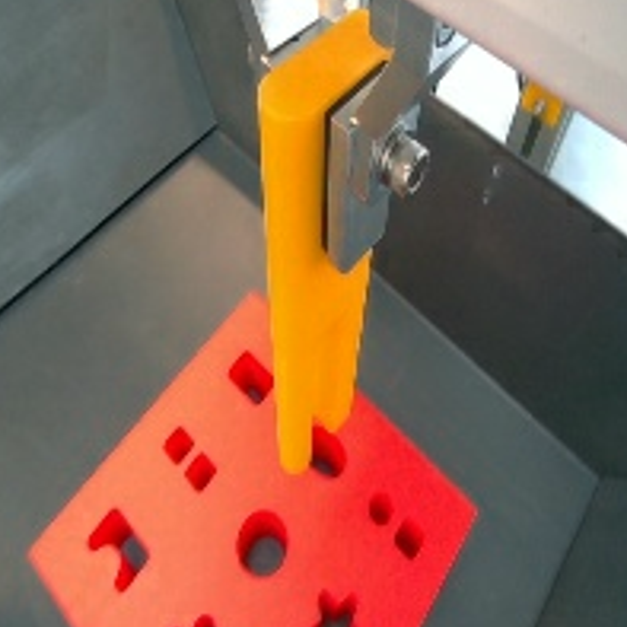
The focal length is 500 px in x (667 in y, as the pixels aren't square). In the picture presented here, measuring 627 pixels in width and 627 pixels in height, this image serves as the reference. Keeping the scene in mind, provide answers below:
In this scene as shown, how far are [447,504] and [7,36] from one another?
52.3 centimetres

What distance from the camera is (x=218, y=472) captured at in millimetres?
374

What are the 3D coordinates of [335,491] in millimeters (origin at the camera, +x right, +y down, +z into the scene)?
(16, 100, 372)

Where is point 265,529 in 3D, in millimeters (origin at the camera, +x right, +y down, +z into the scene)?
(-38, 127, 389)

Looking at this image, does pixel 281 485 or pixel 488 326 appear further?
pixel 488 326

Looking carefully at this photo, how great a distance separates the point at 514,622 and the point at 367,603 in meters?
0.130

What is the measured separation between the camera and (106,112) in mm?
533

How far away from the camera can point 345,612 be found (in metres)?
0.361

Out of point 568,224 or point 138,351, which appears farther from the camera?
point 138,351

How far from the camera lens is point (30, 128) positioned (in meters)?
0.493

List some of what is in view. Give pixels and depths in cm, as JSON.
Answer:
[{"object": "peg", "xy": [313, 300], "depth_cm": 16.2}, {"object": "board", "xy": [122, 501], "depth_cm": 36.2}]

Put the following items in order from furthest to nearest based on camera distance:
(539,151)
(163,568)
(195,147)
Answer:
(195,147) → (539,151) → (163,568)

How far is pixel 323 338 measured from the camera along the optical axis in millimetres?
183

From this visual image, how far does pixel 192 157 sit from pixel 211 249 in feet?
0.362

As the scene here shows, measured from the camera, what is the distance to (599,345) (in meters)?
0.395

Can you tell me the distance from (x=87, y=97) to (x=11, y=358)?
219 millimetres

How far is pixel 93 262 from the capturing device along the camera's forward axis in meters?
0.515

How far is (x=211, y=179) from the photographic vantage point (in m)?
0.570
